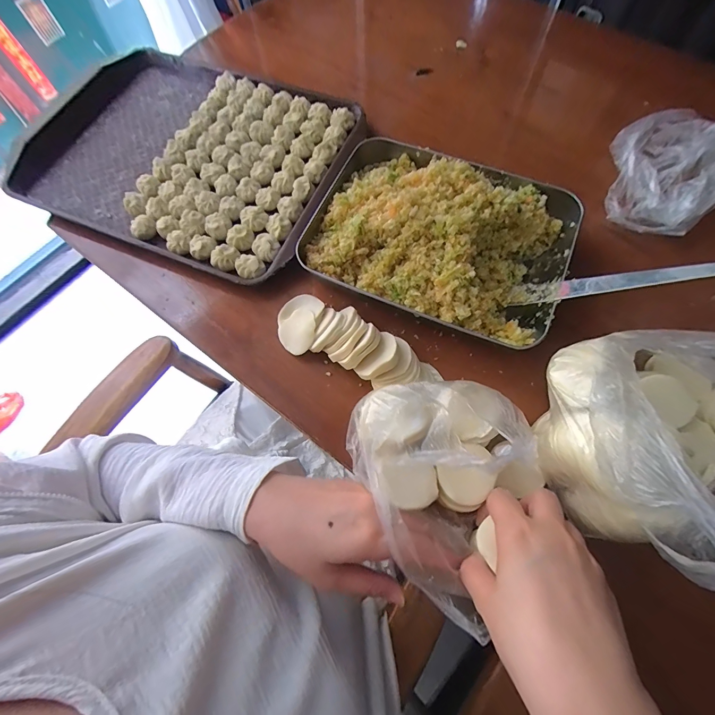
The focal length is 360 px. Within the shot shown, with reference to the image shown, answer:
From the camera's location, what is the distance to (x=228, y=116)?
0.48 meters

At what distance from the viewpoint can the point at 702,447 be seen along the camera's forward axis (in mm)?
290

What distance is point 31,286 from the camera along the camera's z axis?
1378mm

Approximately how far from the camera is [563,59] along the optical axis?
70.2 cm

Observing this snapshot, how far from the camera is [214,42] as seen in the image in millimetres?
571

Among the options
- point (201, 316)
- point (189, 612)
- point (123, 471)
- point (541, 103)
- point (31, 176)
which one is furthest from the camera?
point (541, 103)

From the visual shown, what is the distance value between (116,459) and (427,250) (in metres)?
0.35

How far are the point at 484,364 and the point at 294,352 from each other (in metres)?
0.19

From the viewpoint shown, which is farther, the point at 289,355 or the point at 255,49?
the point at 255,49

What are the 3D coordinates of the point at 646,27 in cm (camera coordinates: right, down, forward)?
(50.6, -57.8, 62.6)

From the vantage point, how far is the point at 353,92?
0.88 meters

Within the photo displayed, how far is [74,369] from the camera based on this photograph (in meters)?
1.60

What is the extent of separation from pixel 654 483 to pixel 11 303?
1954mm

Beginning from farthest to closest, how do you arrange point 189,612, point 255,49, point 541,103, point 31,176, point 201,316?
point 541,103
point 255,49
point 31,176
point 201,316
point 189,612

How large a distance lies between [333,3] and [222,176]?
51.9 centimetres

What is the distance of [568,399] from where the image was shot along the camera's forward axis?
0.25m

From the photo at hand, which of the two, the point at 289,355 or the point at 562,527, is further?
the point at 289,355

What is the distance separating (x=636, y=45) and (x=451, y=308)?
738 millimetres

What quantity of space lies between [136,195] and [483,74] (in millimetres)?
532

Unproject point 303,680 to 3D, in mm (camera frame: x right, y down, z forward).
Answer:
(-35, 211, 233)

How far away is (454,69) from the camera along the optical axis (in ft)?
1.77

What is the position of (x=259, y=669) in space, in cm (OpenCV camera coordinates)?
(-6.1, 19.3, 22.2)
